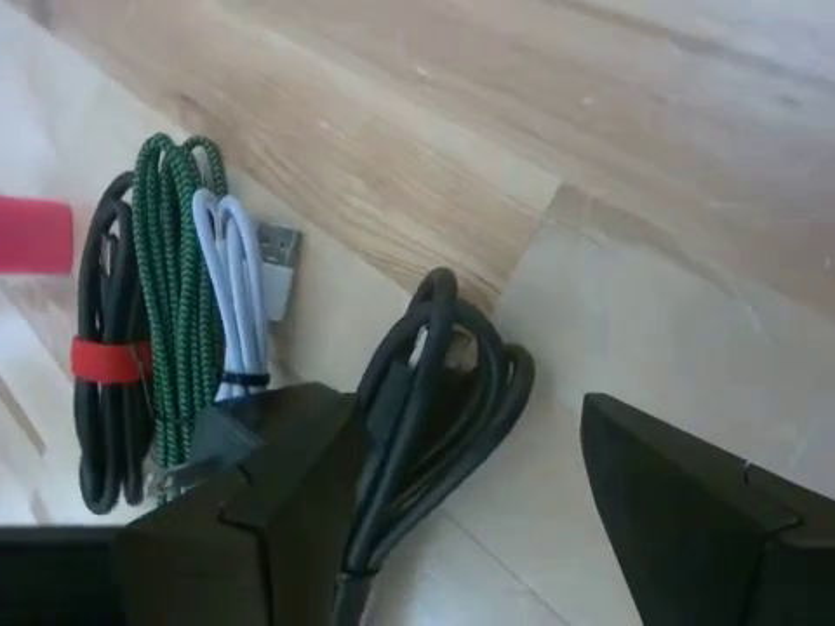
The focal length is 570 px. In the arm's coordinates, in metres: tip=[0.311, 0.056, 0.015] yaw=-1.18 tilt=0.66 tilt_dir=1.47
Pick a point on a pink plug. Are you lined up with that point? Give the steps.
Pink plug: pixel (6, 235)
Going straight down, the gripper lands at: (525, 393)
Offset right in the picture ≈ -0.219 m
Offset up in the picture ≈ 0.044 m
Picture right, in the arm's axes = (cos(yaw), sin(yaw)) = (cos(-1.18), sin(-1.18)) = (0.381, -0.925)
Picture up, in the arm's axes = (-sin(yaw), cos(yaw)) = (0.925, 0.381)
Move = offset right × picture right + offset up × picture up = -0.219 × (0.381, -0.925) + 0.044 × (0.925, 0.381) = (-0.043, 0.219) m
New position = tip + move = (0.311, 0.056) + (-0.043, 0.219) = (0.268, 0.275) m
Distance to move = √((-0.043)² + 0.219²) = 0.223 m
Lined up (within 0.02 m)? 0.223 ≥ 0.02, so no
